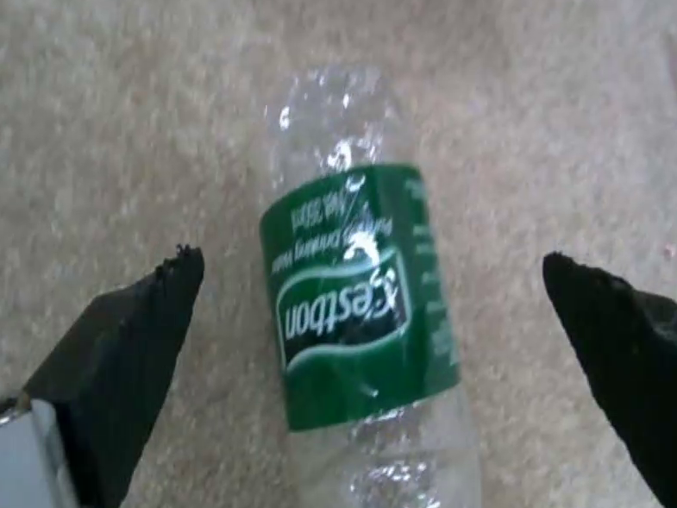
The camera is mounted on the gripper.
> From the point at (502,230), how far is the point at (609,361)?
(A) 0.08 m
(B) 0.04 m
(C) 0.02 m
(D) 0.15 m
(D)
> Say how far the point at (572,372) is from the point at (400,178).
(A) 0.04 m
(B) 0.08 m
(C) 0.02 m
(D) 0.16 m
(D)
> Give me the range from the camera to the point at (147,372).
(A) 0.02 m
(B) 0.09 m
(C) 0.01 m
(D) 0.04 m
(B)
